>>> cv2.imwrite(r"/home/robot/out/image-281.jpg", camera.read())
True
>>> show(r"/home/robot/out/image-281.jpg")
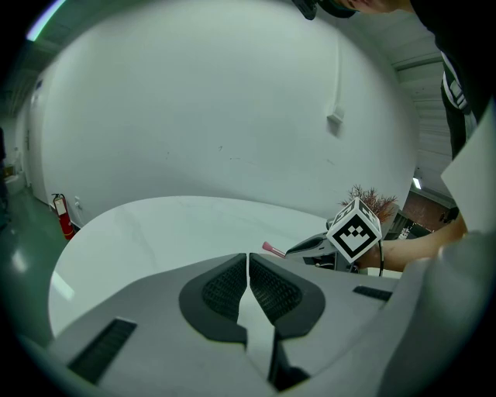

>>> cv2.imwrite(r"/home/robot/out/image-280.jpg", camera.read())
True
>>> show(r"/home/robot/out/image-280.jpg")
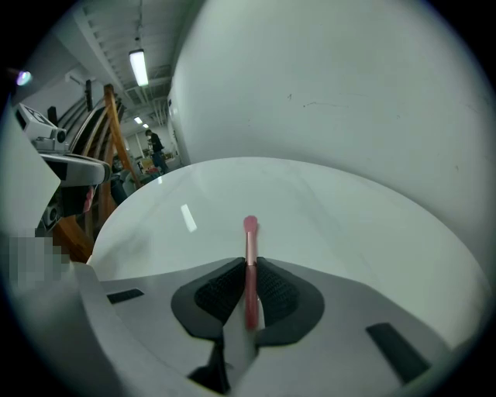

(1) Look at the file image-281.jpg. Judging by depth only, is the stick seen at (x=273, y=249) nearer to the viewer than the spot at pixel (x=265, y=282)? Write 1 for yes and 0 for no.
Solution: 0
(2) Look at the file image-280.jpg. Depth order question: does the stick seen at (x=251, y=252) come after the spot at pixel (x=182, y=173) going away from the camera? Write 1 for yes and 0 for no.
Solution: 0
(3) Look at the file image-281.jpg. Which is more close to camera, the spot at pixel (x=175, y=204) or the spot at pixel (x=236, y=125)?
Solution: The spot at pixel (x=175, y=204), by the look of it.
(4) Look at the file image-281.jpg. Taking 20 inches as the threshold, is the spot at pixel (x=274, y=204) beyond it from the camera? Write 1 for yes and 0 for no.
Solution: 1
